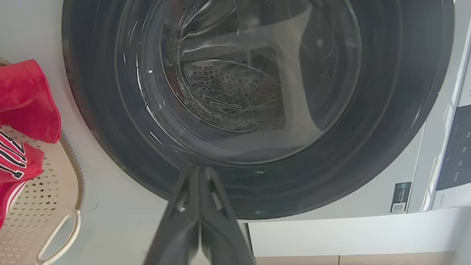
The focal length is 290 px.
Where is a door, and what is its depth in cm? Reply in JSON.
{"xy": [99, 95], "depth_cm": 37.2}
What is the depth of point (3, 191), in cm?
33.6
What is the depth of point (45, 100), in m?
0.34
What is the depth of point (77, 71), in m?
0.35
